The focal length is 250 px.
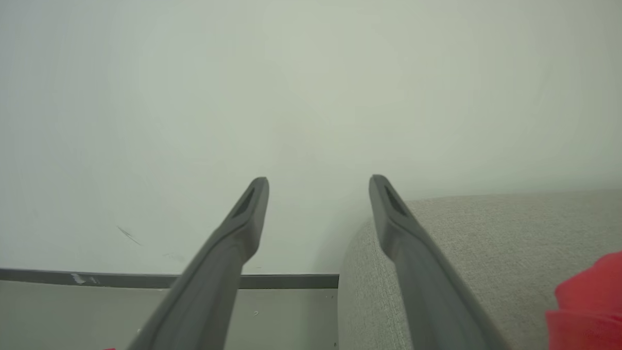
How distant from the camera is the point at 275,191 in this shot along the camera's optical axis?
0.461 meters

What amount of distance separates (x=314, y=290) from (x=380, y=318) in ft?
1.311

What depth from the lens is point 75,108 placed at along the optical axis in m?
0.394

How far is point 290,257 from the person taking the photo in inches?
21.49

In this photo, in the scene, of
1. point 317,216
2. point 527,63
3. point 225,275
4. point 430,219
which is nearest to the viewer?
point 225,275

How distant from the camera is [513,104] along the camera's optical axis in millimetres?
368

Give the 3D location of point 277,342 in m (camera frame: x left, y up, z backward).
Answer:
(0.065, -0.330, -0.499)

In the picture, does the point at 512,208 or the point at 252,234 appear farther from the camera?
the point at 512,208

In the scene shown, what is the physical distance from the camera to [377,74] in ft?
1.165

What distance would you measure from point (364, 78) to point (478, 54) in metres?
0.150

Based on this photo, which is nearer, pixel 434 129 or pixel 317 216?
pixel 434 129

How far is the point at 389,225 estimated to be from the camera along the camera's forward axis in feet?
0.282

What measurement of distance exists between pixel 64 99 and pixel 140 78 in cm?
14.6

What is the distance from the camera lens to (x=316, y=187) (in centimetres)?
45.2

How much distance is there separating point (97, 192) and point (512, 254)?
2.108 feet

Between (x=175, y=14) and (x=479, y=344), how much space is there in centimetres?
42.2

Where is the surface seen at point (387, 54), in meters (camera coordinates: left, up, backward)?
(-0.101, 0.159, -0.342)

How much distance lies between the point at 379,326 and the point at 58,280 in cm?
82.0

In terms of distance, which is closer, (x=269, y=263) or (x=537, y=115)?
(x=537, y=115)

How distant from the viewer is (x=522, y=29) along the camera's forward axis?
0.319 meters

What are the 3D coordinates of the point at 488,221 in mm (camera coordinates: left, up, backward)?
(-187, -49, -272)

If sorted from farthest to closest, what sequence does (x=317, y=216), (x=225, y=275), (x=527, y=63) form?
(x=317, y=216)
(x=527, y=63)
(x=225, y=275)

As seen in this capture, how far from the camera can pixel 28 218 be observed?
52.0cm
